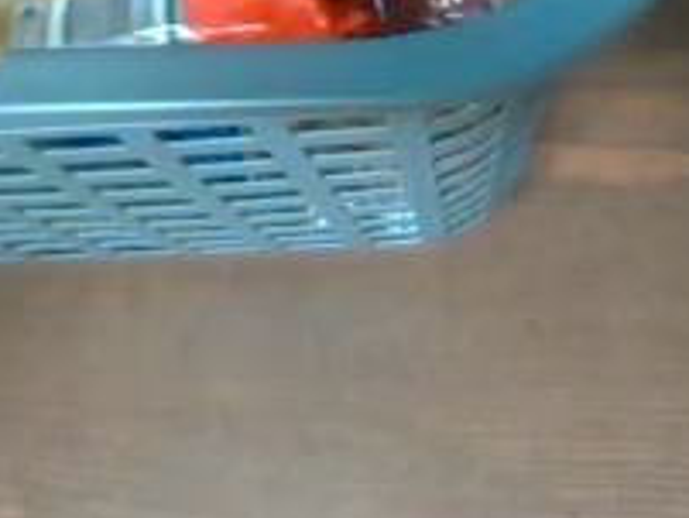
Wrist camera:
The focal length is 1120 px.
Q: Kindly provide the distance between the spot at 557,29 and the spot at 670,97. [inches]
A: Around 11.7 inches.
Q: Kindly provide the distance between the spot at 299,90 and the spot at 485,156. [inches]
A: Around 5.2 inches.
Q: Kindly provide the distance between the spot at 546,241 and the spot at 378,437. [inches]
A: Around 4.4 inches.
Q: Camera-to-spot at 450,337 range in inches?
A: Around 19.1 inches.
Q: Ranking the spot at 557,29 and the spot at 485,156 by distance from the camera, which comes out farther?
A: The spot at 485,156.
Q: Is the spot at 546,241 nearer than 40 inches to the camera or not?
A: Yes.
